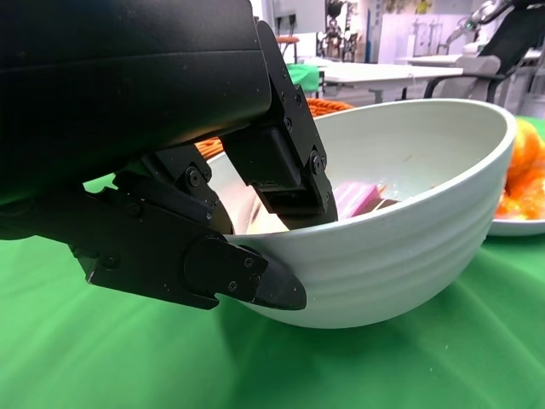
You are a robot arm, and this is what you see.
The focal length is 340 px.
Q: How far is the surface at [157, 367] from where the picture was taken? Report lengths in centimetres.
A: It's 19.8 centimetres away.
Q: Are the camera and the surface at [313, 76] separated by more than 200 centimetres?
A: No.
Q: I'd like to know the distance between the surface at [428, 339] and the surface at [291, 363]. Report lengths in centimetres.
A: Somewhere around 8.5 centimetres.
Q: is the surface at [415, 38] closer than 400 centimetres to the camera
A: No.
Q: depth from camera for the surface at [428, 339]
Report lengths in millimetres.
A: About 202 millimetres from the camera.
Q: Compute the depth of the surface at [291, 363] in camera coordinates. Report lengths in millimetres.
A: 193 millimetres from the camera.
